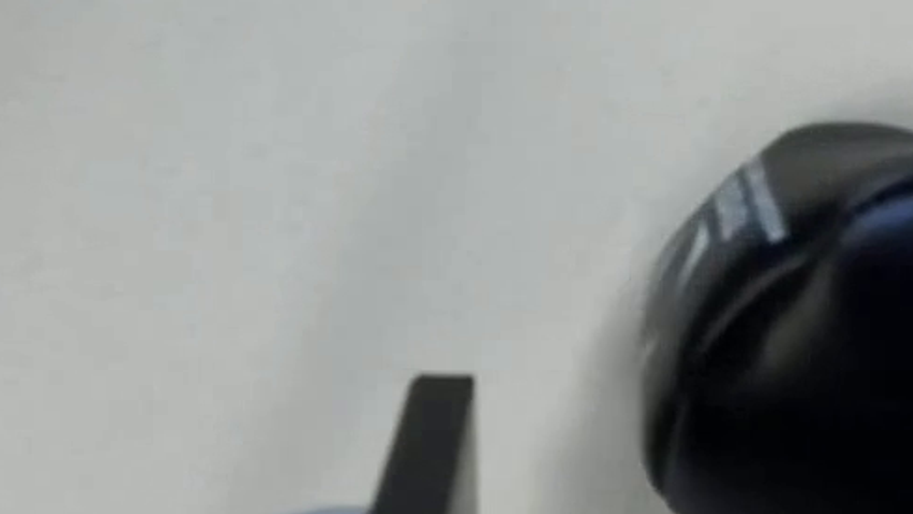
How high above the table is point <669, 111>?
roughly 0.0 cm
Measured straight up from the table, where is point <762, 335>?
roughly 4.5 cm
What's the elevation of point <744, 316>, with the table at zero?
roughly 4.4 cm
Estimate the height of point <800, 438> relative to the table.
roughly 4.7 cm
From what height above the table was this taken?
roughly 19.1 cm
